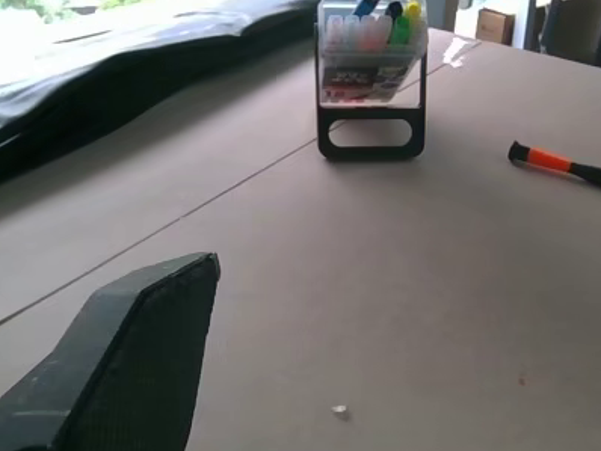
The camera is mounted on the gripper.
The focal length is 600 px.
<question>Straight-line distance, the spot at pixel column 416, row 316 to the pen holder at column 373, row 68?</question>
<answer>18.2cm</answer>
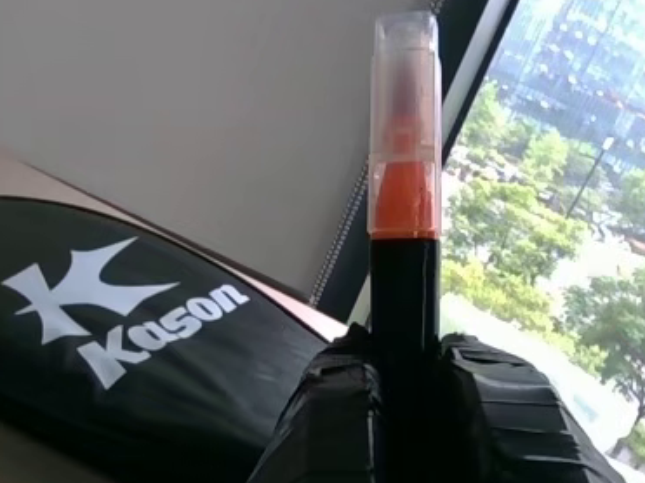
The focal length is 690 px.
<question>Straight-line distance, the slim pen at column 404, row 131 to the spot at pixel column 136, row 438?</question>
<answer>21.7cm</answer>
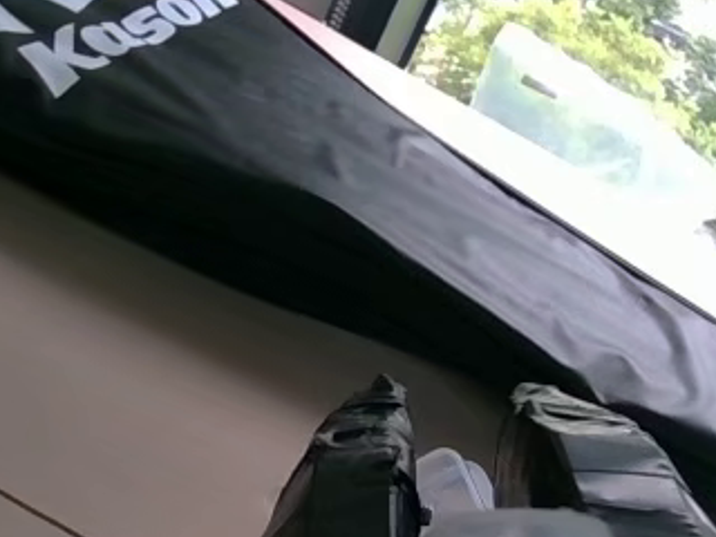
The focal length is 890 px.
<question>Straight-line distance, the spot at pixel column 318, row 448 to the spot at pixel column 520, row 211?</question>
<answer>32.0cm</answer>
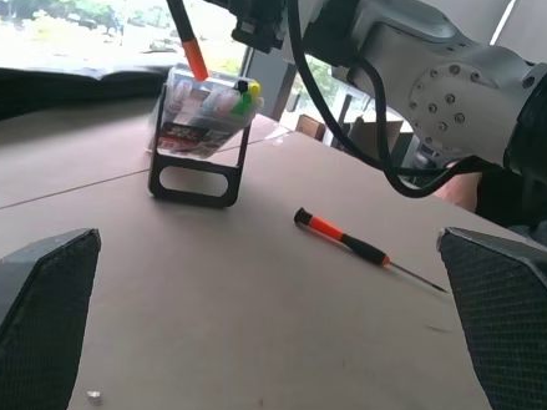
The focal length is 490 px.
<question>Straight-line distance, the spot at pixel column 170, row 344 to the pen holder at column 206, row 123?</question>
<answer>19.6cm</answer>
